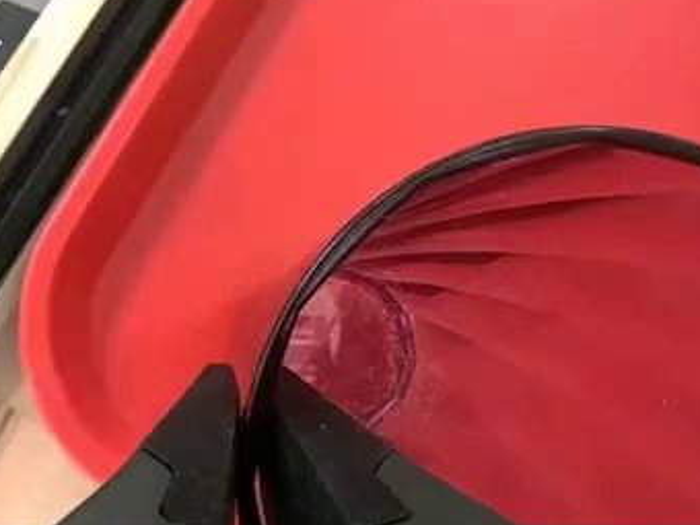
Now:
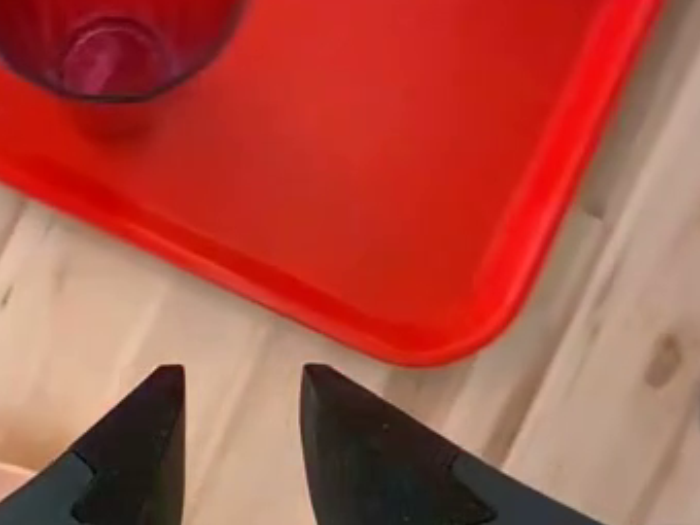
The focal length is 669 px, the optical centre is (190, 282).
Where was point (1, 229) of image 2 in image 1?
out of view
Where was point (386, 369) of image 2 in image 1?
out of view
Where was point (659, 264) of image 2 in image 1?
out of view
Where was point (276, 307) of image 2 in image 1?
out of view
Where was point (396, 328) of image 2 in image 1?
out of view
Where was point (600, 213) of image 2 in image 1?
out of view
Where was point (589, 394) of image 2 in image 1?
out of view
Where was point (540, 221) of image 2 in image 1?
out of view
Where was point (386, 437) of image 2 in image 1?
on the gripper
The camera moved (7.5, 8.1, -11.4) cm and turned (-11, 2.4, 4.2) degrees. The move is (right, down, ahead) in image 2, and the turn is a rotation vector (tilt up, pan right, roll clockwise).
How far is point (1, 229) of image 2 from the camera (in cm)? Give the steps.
Same point in image 1: out of view, so can't triangulate
Estimated depth: about 35.7 cm
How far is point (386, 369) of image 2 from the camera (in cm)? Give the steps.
Same point in image 1: out of view, so can't triangulate
Estimated depth: about 37.9 cm
